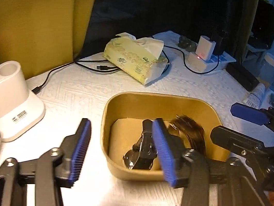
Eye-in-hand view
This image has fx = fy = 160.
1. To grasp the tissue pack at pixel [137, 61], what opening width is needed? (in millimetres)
It measures about 87 mm.
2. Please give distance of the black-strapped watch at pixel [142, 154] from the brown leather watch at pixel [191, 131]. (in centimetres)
Estimated: 7.0 cm.
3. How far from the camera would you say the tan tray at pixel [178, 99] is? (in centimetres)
It's 22.4 cm away.
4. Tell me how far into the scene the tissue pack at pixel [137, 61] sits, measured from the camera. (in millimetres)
The camera is 304 mm from the tissue pack at pixel [137, 61].
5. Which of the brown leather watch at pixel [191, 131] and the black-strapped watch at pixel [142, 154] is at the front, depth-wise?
I'd say the black-strapped watch.
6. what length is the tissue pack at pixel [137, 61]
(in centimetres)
I'd guess 12.6 cm.
